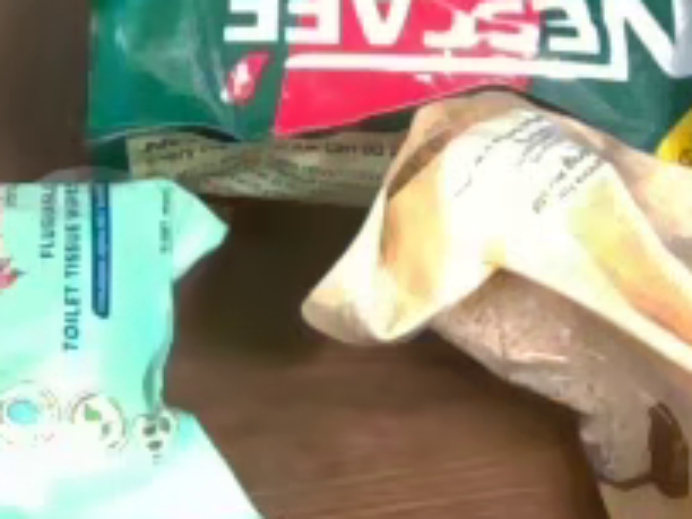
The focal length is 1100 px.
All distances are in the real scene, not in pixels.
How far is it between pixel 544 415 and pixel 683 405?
5.5cm

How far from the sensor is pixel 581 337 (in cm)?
26.0

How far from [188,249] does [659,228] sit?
0.345 feet

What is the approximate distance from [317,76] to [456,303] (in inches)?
2.67

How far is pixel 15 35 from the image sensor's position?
1.308 feet

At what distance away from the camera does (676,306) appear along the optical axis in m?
0.249

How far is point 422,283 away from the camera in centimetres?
24.9

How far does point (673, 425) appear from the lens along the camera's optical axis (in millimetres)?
262

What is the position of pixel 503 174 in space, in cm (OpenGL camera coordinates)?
(3.3, 1.9, -25.6)

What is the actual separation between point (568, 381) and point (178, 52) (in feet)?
0.401

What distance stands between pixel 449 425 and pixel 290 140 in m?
0.082

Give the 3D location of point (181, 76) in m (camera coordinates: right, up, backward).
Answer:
(-0.042, 0.047, -0.280)

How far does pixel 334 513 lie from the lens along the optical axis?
0.273 meters

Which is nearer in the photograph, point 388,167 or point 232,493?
point 232,493

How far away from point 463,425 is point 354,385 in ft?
0.093

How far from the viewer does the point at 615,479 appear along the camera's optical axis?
0.288 meters

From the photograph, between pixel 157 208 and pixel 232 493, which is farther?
pixel 157 208

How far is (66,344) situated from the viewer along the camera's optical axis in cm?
23.7

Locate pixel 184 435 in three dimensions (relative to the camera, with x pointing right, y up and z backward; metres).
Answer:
(-0.034, -0.037, -0.235)

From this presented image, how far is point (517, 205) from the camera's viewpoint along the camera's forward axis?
0.833 ft
